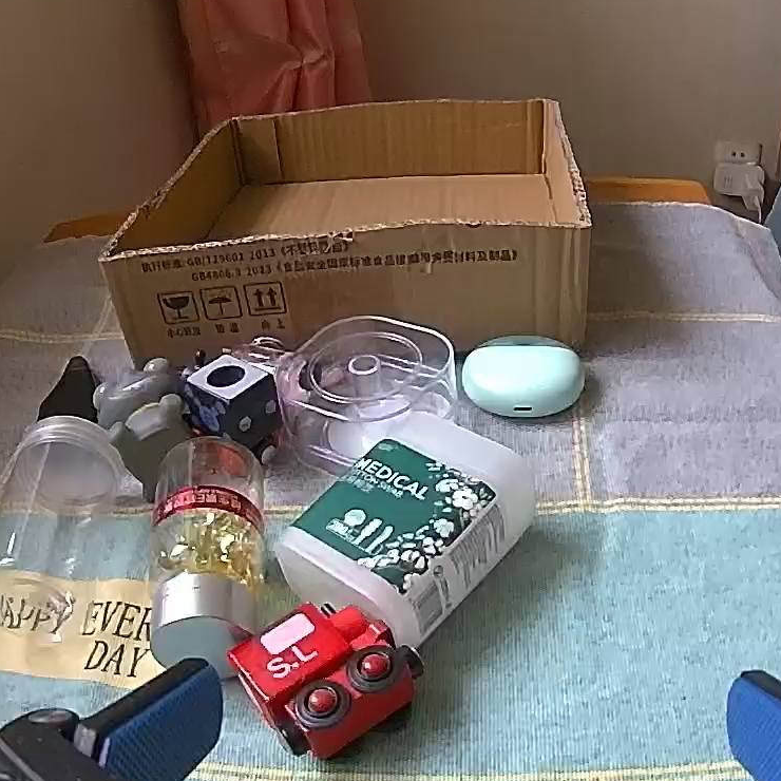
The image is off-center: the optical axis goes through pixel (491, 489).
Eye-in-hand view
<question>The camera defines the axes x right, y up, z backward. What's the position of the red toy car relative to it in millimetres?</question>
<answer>[-50, -63, -255]</answer>
